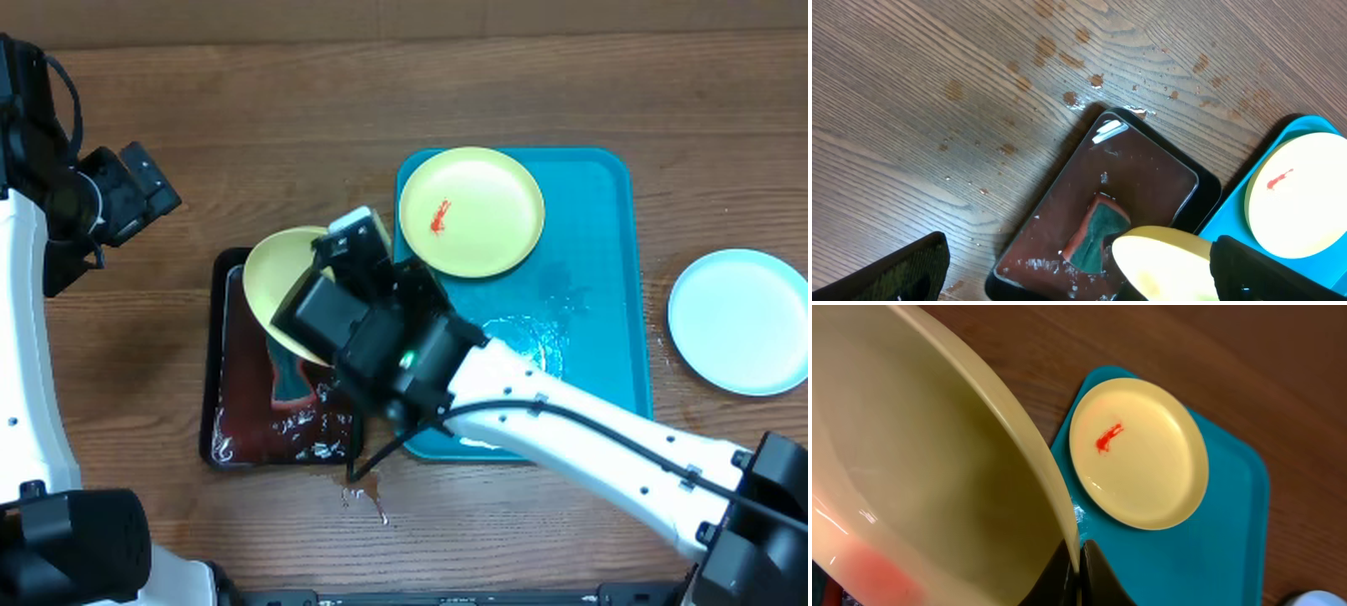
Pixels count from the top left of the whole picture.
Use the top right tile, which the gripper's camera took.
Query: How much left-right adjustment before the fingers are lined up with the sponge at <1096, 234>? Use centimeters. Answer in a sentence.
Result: Relative to the jaws, the side-to-side position of the sponge at <1096, 234> is 2 centimetres to the right.
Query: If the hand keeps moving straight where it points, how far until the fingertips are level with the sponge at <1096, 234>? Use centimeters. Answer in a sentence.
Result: The fingertips would draw even with the sponge at <1096, 234> after a forward move of 18 centimetres.
